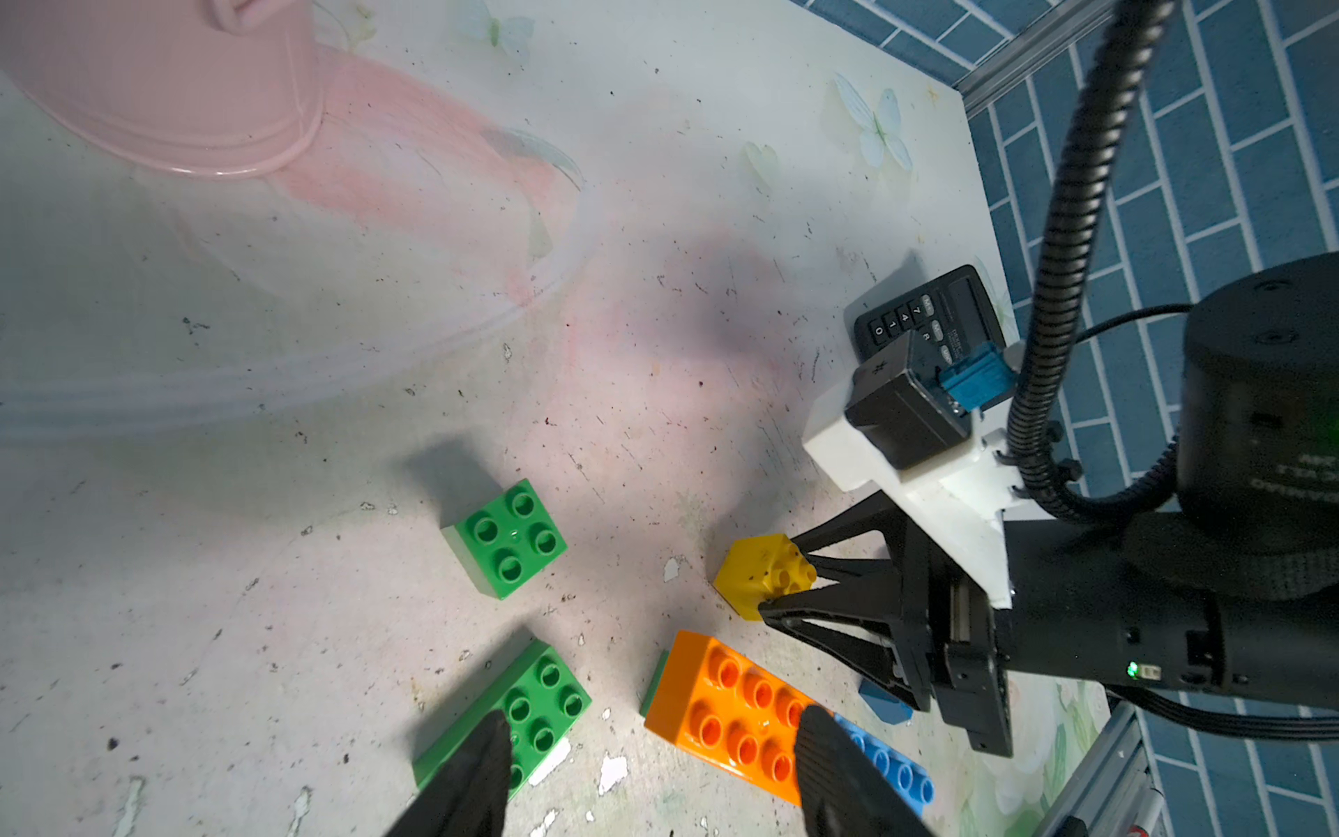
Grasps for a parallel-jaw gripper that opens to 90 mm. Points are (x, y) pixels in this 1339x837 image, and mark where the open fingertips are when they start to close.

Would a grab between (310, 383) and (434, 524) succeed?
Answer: No

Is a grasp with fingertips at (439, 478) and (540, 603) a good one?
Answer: Yes

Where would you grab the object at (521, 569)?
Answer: [[437, 582], [550, 501]]

